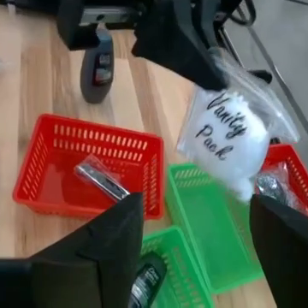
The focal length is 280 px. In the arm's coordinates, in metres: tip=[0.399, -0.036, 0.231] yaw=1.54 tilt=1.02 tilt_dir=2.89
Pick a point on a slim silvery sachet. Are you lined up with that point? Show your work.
Slim silvery sachet: at (99, 179)
Where the gripper would land if lowered straight down: (106, 297)
Error right in the picture ≈ -0.028 m
Error up in the picture ≈ 0.134 m
Picture right, in the arm's axes = (cos(yaw), sin(yaw)) = (cos(1.54), sin(1.54)) = (0.031, 1.000)
Picture up, in the arm's axes = (-sin(yaw), cos(yaw)) = (-1.000, 0.031)
Move = error right × picture right + error up × picture up = -0.028 × (0.031, 1.000) + 0.134 × (-1.000, 0.031) = (-0.135, -0.024) m
Target = tip + move = (0.399, -0.036) + (-0.135, -0.024) = (0.264, -0.060) m
Distance to move = √((-0.135)² + (-0.024)²) = 0.137 m
Lined up (within 0.02 m)? 0.137 ≥ 0.02, so no
